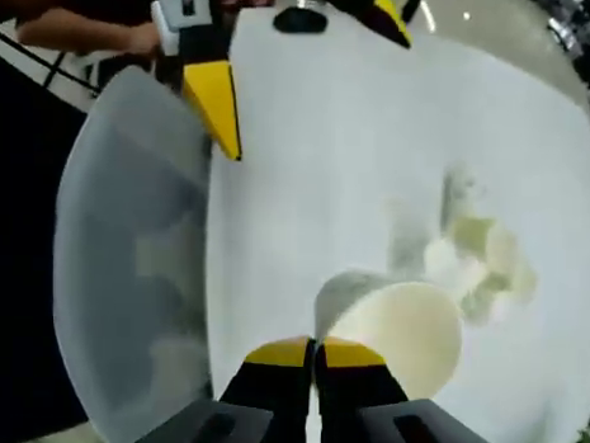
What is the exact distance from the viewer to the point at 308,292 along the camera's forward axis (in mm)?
334

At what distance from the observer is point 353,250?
1.135 ft

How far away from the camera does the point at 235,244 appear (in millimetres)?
338

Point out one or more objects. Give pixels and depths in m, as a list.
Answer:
- held cup (401, 335): 0.099 m

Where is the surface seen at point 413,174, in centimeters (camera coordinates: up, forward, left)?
(7.0, 37.0, -17.5)

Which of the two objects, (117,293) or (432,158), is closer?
(117,293)

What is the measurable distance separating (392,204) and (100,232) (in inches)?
14.46

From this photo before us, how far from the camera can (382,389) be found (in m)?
0.064

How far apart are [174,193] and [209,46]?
0.867ft

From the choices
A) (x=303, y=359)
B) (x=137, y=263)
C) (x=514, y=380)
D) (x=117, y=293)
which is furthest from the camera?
(x=514, y=380)

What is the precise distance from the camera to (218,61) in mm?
101

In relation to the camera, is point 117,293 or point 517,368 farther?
point 517,368

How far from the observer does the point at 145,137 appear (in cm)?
26.6

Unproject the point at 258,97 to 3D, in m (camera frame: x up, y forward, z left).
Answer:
(0.189, 0.376, 0.058)

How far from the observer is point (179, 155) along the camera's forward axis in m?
0.326

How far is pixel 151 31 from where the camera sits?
0.445 meters

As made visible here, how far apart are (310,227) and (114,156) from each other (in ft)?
0.829

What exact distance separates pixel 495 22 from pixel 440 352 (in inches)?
109.61
